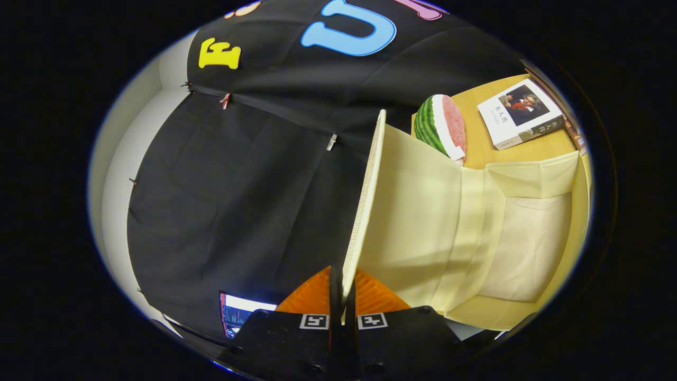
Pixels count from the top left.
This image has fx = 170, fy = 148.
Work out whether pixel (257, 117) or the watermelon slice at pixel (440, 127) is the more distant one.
pixel (257, 117)
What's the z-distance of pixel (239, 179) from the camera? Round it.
about 80 centimeters
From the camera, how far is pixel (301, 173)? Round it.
about 93 centimeters
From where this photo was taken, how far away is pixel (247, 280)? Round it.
about 74 centimeters
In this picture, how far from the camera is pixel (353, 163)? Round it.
about 103 centimeters
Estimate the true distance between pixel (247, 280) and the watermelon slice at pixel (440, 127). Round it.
about 113 centimeters
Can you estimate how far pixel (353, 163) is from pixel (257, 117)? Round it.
about 68 centimeters
